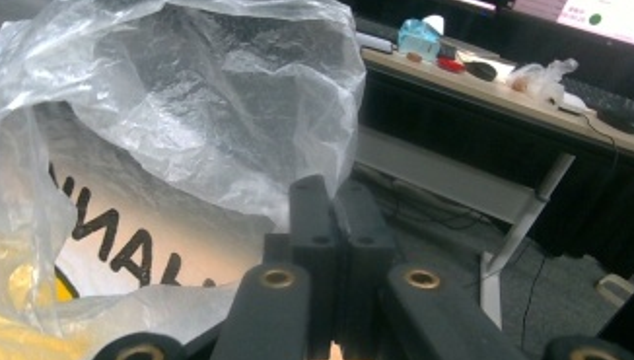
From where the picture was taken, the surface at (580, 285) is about one hundred seventy-four centimetres away.
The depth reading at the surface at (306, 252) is eight centimetres.
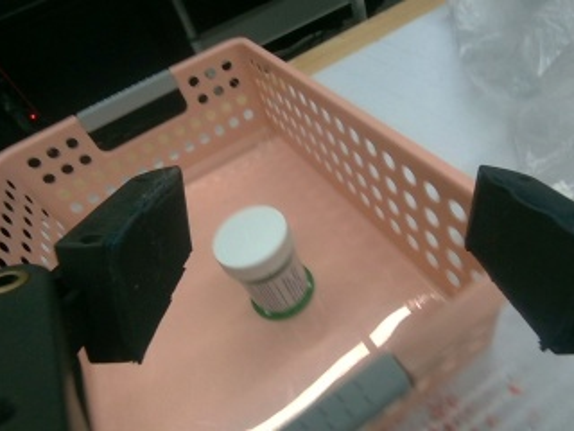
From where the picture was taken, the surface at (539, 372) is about sixteen centimetres away.
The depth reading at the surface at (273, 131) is thirty-five centimetres.
